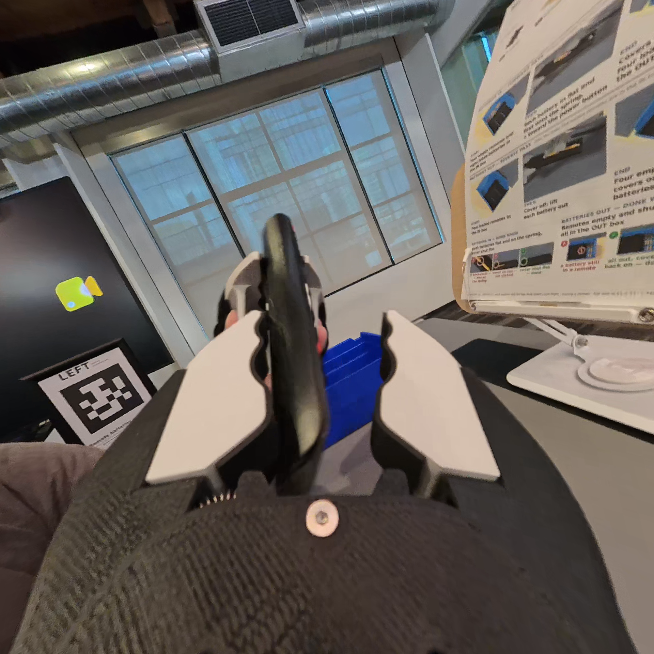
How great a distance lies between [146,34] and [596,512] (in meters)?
3.607

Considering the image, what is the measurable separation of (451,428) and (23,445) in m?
0.504

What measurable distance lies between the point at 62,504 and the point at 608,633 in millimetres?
485

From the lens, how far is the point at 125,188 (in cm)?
257.2

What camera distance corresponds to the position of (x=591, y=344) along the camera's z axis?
424 mm

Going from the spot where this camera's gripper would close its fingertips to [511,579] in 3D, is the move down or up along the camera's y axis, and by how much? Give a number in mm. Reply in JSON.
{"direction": "down", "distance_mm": 46}

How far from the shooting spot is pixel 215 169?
2.777m

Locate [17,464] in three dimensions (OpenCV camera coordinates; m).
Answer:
(-0.358, 0.159, 0.317)

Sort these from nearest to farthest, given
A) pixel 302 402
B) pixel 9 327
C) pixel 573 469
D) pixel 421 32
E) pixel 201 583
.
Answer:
pixel 201 583 → pixel 302 402 → pixel 573 469 → pixel 9 327 → pixel 421 32

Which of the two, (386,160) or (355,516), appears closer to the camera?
(355,516)

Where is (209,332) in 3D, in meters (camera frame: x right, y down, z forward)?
(-1.239, 0.059, 2.888)

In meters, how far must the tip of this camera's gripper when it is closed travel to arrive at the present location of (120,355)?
0.988

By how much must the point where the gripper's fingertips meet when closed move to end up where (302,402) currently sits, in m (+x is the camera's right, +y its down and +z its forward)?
(-0.007, 0.033, -0.047)

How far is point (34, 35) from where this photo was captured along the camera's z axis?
2010 mm

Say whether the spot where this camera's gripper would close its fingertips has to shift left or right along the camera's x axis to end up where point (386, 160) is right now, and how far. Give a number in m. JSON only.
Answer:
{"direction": "right", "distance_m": 0.692}

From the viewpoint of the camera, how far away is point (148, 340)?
1372 mm

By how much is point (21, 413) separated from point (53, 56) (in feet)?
8.733

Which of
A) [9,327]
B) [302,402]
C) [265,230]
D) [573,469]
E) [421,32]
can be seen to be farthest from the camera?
[421,32]

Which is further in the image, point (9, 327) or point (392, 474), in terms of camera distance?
point (9, 327)

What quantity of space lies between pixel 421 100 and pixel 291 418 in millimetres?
3979

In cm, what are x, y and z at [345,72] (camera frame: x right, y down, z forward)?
(19.6, -268.5, 289.0)

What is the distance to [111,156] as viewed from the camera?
255.4 cm

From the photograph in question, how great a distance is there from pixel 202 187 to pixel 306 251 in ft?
3.994

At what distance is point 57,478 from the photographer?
33.2 centimetres

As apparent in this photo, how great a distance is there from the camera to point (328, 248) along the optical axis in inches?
122.62

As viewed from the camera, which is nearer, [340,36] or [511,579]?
[511,579]

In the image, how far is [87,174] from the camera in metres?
2.337
